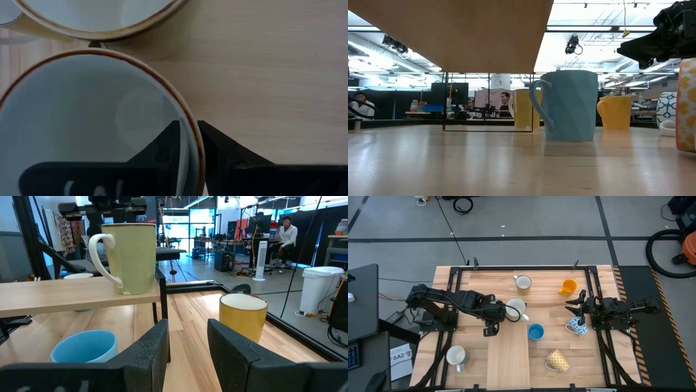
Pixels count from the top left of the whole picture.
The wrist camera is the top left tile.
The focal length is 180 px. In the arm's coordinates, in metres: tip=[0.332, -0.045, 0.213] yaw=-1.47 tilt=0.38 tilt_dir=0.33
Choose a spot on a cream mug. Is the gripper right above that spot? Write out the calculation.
Cream mug: at (81, 125)
Where the gripper would land: (191, 130)
Offset right in the picture ≈ -0.082 m
Offset up in the picture ≈ 0.000 m
Picture right, in the arm's axes = (cos(yaw), sin(yaw)) = (cos(-1.47), sin(-1.47)) = (0.101, -0.995)
Picture up, in the arm's axes = (-sin(yaw), cos(yaw)) = (0.995, 0.101)
Move = offset right · picture right + offset up · picture up = -0.082 · (0.101, -0.995) + 0.000 · (0.995, 0.101) = (-0.008, 0.082) m
Goal = tip + move = (0.332, -0.045) + (-0.008, 0.082) = (0.324, 0.037) m
Distance to move = √((-0.008)² + 0.082²) = 0.082 m
Lined up (within 0.02 m)? 0.082 ≥ 0.02, so no
